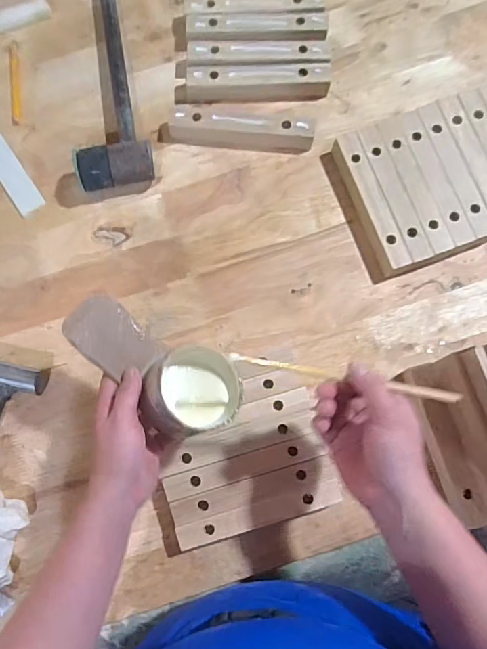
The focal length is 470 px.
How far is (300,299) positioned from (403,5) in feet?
1.374

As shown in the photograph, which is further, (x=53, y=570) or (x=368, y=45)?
(x=368, y=45)

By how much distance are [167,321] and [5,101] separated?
0.372 meters

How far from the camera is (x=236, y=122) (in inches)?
24.13

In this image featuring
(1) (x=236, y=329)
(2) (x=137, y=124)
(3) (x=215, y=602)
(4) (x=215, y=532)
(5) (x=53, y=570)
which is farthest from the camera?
(2) (x=137, y=124)

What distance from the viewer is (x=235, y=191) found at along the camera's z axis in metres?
0.616

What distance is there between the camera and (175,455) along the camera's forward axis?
0.486 meters

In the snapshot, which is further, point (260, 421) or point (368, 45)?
point (368, 45)

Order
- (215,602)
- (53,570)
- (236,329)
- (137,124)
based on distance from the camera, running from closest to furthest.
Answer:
(53,570), (215,602), (236,329), (137,124)

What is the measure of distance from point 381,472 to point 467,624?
0.383ft

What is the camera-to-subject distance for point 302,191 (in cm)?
61.8

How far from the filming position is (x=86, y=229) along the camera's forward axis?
59.4cm

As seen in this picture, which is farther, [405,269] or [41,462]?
[405,269]

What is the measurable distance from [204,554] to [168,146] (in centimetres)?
50.0

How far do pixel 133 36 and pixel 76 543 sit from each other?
0.649 m

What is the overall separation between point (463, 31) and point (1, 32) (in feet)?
1.969

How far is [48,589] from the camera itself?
1.022 feet

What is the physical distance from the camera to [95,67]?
0.660 meters

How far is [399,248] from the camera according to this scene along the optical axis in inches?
22.61

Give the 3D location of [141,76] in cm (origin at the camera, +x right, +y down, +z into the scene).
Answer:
(-13.7, -31.7, 65.6)

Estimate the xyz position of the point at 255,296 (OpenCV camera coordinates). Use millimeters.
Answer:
(13, -30, 579)

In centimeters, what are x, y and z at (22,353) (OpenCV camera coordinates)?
(-26.5, 3.5, 53.6)

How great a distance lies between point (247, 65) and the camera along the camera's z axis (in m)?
0.633
